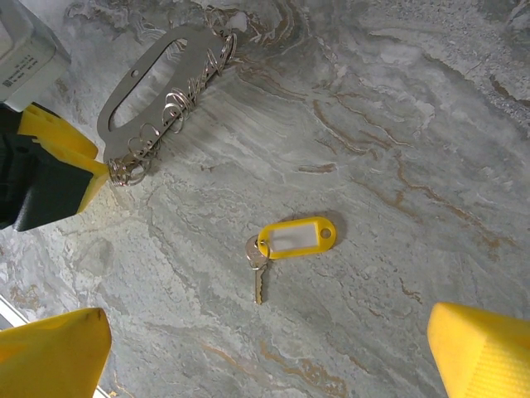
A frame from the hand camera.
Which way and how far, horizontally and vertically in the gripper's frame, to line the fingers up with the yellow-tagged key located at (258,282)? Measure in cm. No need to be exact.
1 left, 6 down
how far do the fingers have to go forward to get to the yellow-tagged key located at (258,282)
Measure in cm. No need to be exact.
9
